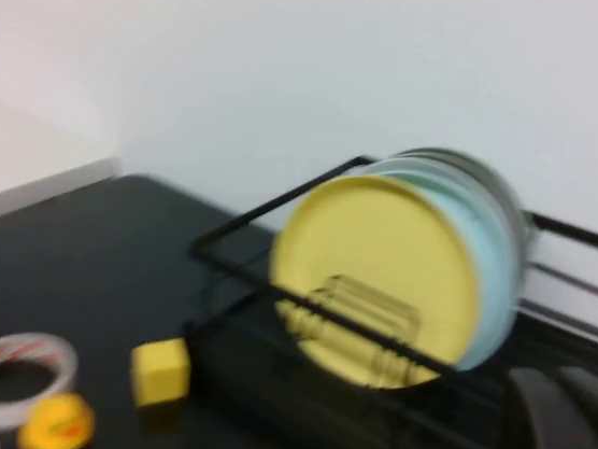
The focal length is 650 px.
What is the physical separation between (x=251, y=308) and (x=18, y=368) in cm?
20.4

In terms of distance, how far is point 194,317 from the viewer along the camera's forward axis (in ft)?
1.988

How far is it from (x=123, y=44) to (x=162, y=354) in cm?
48.8

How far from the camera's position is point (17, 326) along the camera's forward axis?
57.2 cm

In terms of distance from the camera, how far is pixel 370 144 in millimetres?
719

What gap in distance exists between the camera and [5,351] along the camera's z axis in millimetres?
535

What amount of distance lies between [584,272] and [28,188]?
0.616 metres

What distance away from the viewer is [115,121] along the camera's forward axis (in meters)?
0.903

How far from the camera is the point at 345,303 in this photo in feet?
1.887

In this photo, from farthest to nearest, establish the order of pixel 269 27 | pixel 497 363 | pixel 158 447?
pixel 269 27
pixel 497 363
pixel 158 447

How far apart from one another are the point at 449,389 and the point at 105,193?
454 millimetres

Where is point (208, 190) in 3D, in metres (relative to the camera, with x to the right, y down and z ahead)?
(-0.120, -0.045, 0.861)

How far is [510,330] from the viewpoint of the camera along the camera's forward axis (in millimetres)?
643

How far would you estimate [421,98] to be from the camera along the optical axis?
2.190ft

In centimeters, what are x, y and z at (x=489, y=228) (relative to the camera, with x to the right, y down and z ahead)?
(14.8, 0.3, 51.0)

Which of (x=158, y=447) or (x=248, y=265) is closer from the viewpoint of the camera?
(x=158, y=447)

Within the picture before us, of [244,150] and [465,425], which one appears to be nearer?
[465,425]

